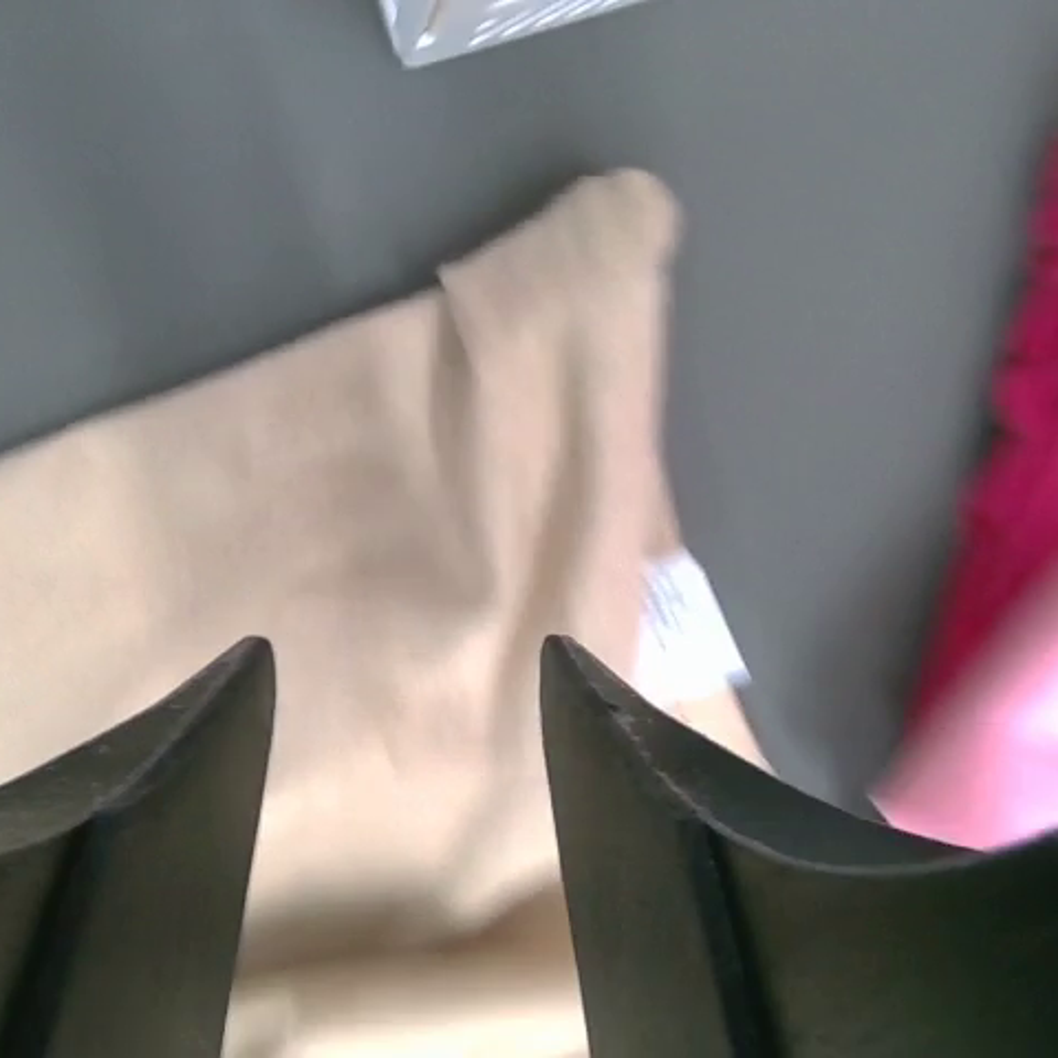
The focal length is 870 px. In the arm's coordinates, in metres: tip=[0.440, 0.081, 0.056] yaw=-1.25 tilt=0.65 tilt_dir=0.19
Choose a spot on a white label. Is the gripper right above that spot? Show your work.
White label: pixel (688, 618)
Where the gripper would land: (390, 591)
Offset right in the image: about 0.068 m
Offset up in the image: about -0.008 m
Image right, in the arm's axes = (cos(yaw), sin(yaw)) = (cos(-1.25), sin(-1.25)) = (0.315, -0.949)
Image up, in the arm's axes = (-sin(yaw), cos(yaw)) = (0.949, 0.315)
Move = offset right * image right + offset up * image up = 0.068 * (0.315, -0.949) + (-0.008) * (0.949, 0.315) = (0.014, -0.067) m
New position = tip + move = (0.440, 0.081) + (0.014, -0.067) = (0.454, 0.014) m
Length of the move = sqrt(0.014^2 + (-0.067)^2) = 0.068 m
Lined up (within 0.02 m)? 0.068 >= 0.02, so no
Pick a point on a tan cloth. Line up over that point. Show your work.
Tan cloth: pixel (382, 505)
Where the gripper would land: (390, 591)
Offset right in the image: about -0.001 m
Offset up in the image: about 0.018 m
Image right, in the arm's axes = (cos(yaw), sin(yaw)) = (cos(-1.25), sin(-1.25)) = (0.315, -0.949)
Image up, in the arm's axes = (-sin(yaw), cos(yaw)) = (0.949, 0.315)
Move = offset right * image right + offset up * image up = -0.001 * (0.315, -0.949) + 0.018 * (0.949, 0.315) = (0.017, 0.007) m
New position = tip + move = (0.440, 0.081) + (0.017, 0.007) = (0.457, 0.088) m
Length of the move = sqrt(0.017^2 + 0.007^2) = 0.018 m
Lined up before the move (within 0.02 m)? 0.018 < 0.02, so yes
